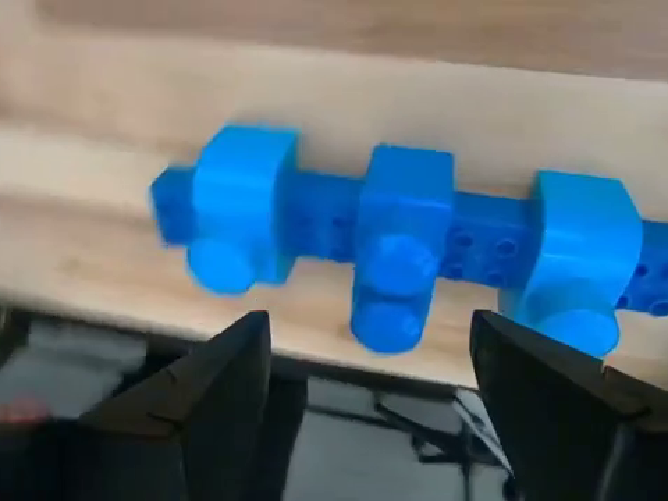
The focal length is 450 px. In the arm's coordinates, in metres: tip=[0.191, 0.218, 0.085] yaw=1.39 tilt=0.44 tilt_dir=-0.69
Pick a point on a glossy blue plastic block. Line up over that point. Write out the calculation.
Glossy blue plastic block: pixel (405, 201)
Spot straight below the gripper: (394, 245)
Offset right in the image ≈ 0.001 m
Offset up in the image ≈ 0.008 m
Image right, in the arm's axes = (cos(yaw), sin(yaw)) = (cos(1.39), sin(1.39)) = (0.180, 0.984)
Image up, in the arm's axes = (-sin(yaw), cos(yaw)) = (-0.984, 0.180)
Move = offset right × image right + offset up × image up = 0.001 × (0.180, 0.984) + 0.008 × (-0.984, 0.180) = (-0.008, 0.002) m
New position = tip + move = (0.191, 0.218) + (-0.008, 0.002) = (0.183, 0.220) m
Distance to move = √((-0.008)² + 0.002²) = 0.008 m
Lined up to begin with (within 0.02 m)? 0.008 < 0.02, so yes
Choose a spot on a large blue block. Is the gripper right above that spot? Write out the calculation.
Large blue block: pixel (579, 266)
Spot straight below the gripper: (394, 245)
Offset right in the image ≈ 0.059 m
Offset up in the image ≈ -0.015 m
Image right, in the arm's axes = (cos(yaw), sin(yaw)) = (cos(1.39), sin(1.39)) = (0.180, 0.984)
Image up, in the arm's axes = (-sin(yaw), cos(yaw)) = (-0.984, 0.180)
Move = offset right × image right + offset up × image up = 0.059 × (0.180, 0.984) + (-0.015) × (-0.984, 0.180) = (0.025, 0.055) m
New position = tip + move = (0.191, 0.218) + (0.025, 0.055) = (0.216, 0.273) m
Distance to move = √(0.025² + 0.055²) = 0.060 m
Lined up (within 0.02 m)? 0.060 ≥ 0.02, so no
